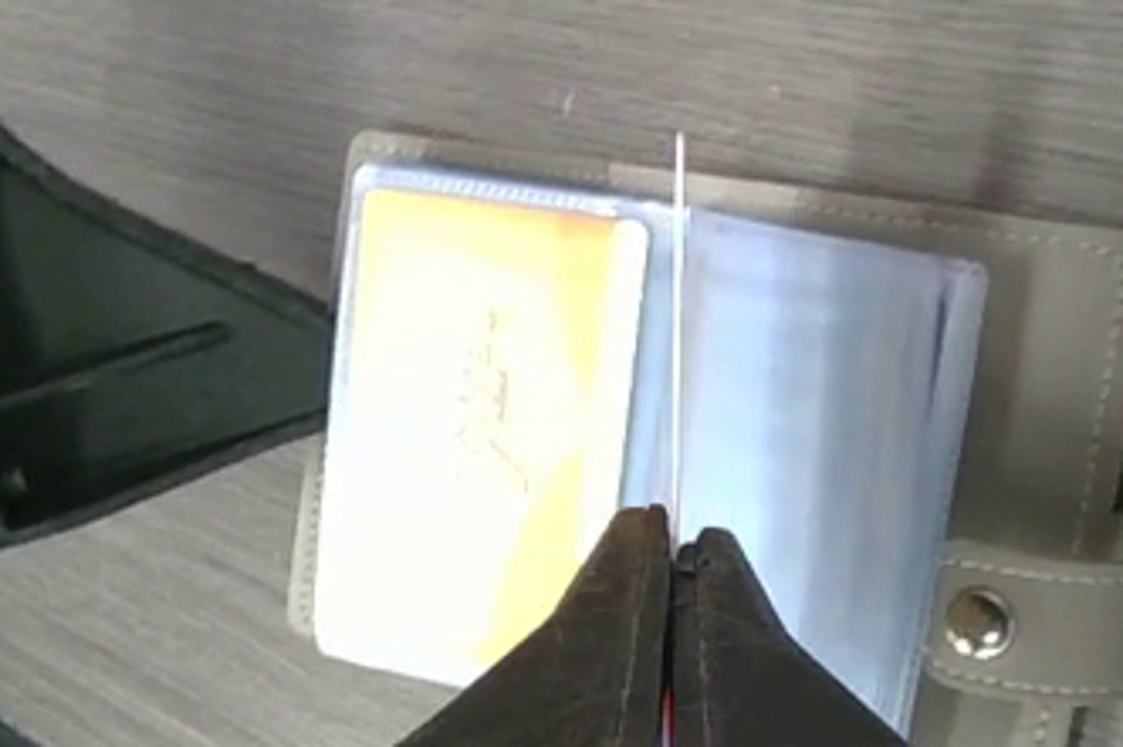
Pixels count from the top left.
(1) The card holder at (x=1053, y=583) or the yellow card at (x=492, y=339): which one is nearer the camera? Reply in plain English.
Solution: Of the card holder at (x=1053, y=583) and the yellow card at (x=492, y=339), the one in front from the camera's view is the card holder.
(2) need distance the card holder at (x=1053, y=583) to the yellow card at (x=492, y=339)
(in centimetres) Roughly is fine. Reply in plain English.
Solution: Measured point to point, the card holder at (x=1053, y=583) and the yellow card at (x=492, y=339) are 10 centimetres apart.
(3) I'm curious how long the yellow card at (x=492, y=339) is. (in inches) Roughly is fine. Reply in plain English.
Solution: End to end, the yellow card at (x=492, y=339) spans about 3 inches.
